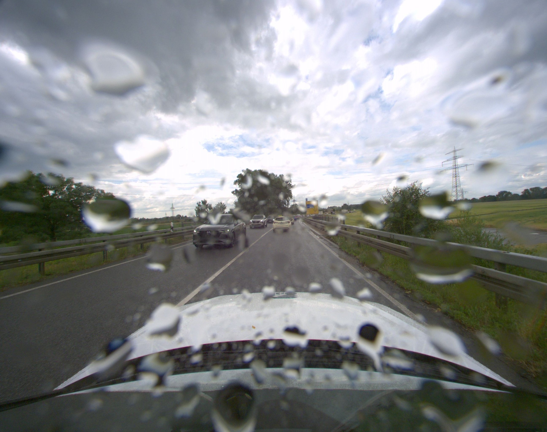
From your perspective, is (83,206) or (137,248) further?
(83,206)

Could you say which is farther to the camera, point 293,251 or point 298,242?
point 298,242

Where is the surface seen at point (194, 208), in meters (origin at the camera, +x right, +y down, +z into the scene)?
(-25.42, -1.81, 62.81)

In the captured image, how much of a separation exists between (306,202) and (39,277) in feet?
216

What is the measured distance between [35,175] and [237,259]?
3238cm

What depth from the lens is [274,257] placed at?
7.45 metres

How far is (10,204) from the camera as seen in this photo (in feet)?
66.9

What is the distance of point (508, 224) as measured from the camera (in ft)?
142

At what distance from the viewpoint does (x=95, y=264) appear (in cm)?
706

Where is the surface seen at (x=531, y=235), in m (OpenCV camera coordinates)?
(39.95, 3.28, 32.11)

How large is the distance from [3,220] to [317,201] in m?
63.2

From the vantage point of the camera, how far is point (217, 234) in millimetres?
10484

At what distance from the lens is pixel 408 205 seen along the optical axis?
8618mm

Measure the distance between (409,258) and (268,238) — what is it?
10057 mm

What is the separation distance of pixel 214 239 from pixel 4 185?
2738 cm

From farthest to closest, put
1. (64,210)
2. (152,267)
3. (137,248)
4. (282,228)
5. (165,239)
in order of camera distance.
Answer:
(64,210)
(282,228)
(165,239)
(137,248)
(152,267)

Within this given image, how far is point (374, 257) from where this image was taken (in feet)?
22.4

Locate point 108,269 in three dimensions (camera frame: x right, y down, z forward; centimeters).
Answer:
(-514, 165, 625)

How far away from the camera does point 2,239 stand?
78.2 feet

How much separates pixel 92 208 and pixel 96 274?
27.7 m

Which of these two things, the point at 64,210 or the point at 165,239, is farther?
the point at 64,210

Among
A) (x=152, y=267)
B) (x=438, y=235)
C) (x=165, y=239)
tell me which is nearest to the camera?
(x=152, y=267)

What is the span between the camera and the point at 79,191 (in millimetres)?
27212
